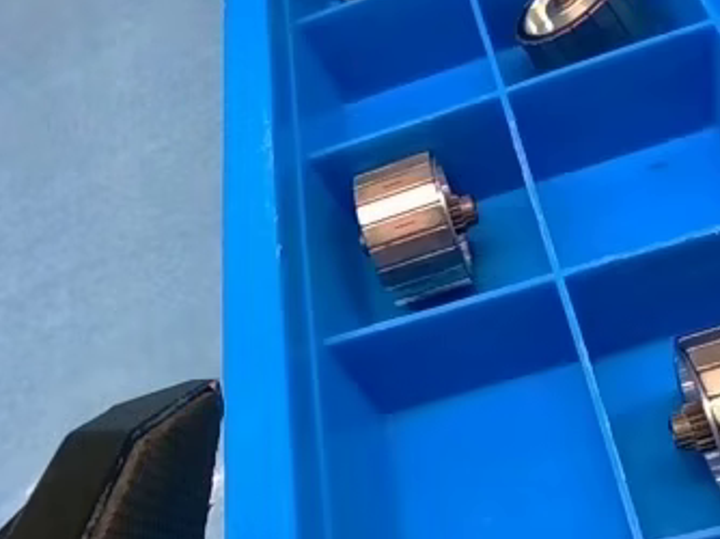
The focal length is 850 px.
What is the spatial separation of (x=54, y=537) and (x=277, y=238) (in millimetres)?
109

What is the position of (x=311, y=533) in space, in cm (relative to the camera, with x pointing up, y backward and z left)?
(-4.4, -14.1, 0.8)

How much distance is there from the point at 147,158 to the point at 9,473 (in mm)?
112

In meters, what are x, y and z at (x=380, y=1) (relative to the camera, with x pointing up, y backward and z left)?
(0.077, -0.244, -0.006)

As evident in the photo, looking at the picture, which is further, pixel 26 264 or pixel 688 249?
pixel 26 264

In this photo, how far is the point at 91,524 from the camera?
72 millimetres

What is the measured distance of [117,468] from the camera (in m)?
0.078

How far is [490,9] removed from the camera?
0.246m

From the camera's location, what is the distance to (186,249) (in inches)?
10.26

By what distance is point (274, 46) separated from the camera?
219 millimetres

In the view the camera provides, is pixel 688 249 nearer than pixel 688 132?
Yes

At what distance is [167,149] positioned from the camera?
0.291 metres

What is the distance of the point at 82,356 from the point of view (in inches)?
9.86

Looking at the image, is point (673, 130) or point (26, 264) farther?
point (26, 264)

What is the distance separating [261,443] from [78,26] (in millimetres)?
265

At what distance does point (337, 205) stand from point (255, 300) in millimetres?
56

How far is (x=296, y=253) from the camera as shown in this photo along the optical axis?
0.181 m

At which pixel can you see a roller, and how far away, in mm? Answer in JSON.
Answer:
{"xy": [703, 376], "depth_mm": 150}
